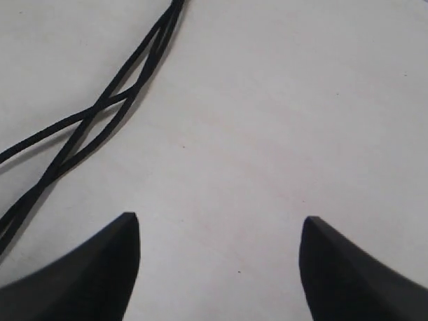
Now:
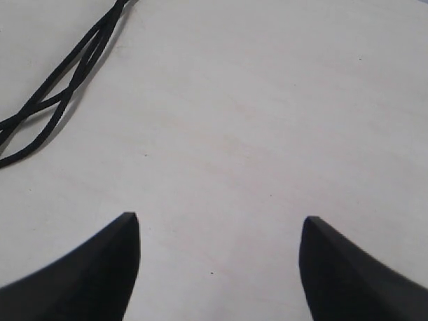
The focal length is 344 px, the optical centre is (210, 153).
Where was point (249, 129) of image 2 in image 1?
[285, 134]
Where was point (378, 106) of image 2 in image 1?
[415, 125]
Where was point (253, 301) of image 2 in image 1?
[276, 304]
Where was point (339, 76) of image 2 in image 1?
[378, 90]
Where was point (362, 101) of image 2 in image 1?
[400, 119]
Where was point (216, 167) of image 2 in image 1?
[249, 168]
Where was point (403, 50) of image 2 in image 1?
out of view
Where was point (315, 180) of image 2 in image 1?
[346, 193]
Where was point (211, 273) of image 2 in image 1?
[237, 272]
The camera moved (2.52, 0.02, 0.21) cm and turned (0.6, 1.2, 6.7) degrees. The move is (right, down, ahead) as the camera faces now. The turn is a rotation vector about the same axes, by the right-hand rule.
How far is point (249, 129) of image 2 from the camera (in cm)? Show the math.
In image 1: (285, 134)
Lens distortion: small
Without the rotation = (285, 134) rotated by (-0.6, -1.2, -6.7) degrees = (275, 130)
Disparity in x = 275 - 249 = 26 px
Pixels from centre = 275 - 210 = 65 px
Depth = (focal length * move right - pixels from centre * move ahead) / disparity = (344 * 2.52 - 65 * 0.21) / 26 = (866.88 - 13.65) / 26 = 853.23 / 26 = 32.8 cm
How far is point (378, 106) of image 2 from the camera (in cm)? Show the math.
In image 1: (415, 125)
Lens distortion: small
Without the rotation = (415, 125) rotated by (-0.6, -1.2, -6.7) degrees = (401, 106)
Disparity in x = 401 - 378 = 23 px
Pixels from centre = 401 - 210 = 191 px
Depth = (focal length * move right - pixels from centre * move ahead) / disparity = (344 * 2.52 - 191 * 0.21) / 23 = (866.88 - 40.11) / 23 = 826.77 / 23 = 35.9 cm
